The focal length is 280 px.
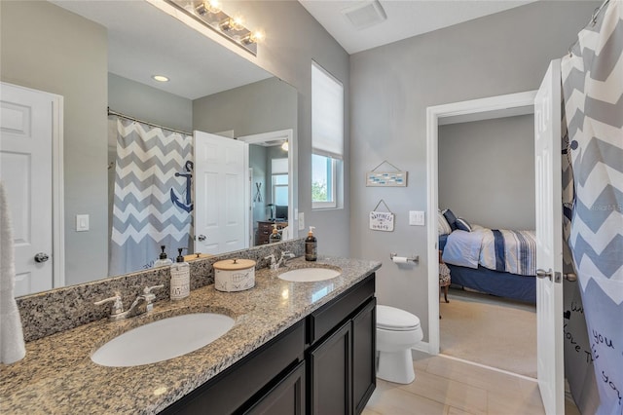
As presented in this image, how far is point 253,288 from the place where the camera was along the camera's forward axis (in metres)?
1.24

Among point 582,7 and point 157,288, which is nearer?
point 157,288

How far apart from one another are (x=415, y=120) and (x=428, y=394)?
208cm

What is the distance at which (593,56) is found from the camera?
1317mm

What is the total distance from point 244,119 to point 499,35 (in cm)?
205

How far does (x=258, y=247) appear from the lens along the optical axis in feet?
5.36

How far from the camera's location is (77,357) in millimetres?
701

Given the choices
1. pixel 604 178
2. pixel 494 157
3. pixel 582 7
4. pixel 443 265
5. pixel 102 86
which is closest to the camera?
pixel 102 86

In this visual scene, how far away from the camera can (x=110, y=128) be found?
1007mm

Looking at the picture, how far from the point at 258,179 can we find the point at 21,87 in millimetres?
1051

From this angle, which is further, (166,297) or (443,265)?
(443,265)

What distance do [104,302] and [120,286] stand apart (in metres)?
0.07

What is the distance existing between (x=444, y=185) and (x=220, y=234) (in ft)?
16.2

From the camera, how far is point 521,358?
2293mm

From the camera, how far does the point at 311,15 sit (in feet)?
7.13

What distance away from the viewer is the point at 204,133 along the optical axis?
1.39 metres

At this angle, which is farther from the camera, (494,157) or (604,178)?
(494,157)

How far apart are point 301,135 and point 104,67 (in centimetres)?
126

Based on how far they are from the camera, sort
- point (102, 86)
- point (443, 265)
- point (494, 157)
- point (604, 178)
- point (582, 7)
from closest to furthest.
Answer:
point (102, 86), point (604, 178), point (582, 7), point (443, 265), point (494, 157)

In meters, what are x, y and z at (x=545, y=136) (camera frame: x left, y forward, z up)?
(-1.37, 1.65, 0.41)

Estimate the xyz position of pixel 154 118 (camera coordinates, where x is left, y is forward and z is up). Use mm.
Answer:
(654, 1170, 370)

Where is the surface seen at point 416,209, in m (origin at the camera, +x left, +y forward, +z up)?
(-0.90, 2.43, -0.02)

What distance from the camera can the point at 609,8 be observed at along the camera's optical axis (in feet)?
4.00
